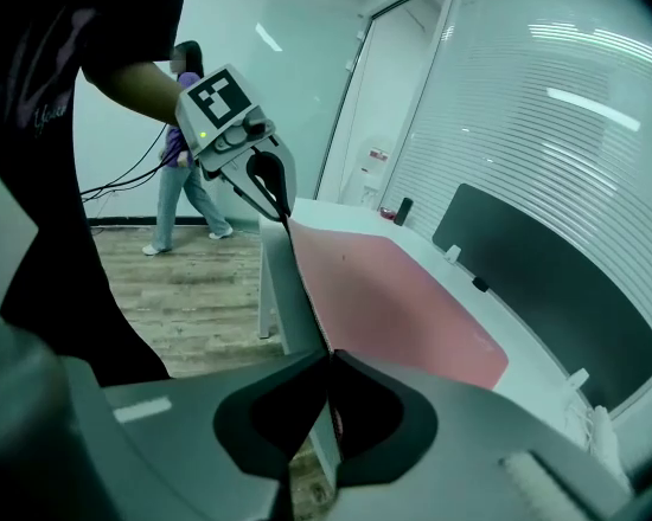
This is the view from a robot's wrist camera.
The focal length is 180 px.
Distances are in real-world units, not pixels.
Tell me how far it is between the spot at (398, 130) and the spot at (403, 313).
About 2372 mm, straight-line.
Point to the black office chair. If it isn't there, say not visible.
not visible
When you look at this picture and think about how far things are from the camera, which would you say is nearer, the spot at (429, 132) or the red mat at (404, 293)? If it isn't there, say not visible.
The red mat at (404, 293) is closer.
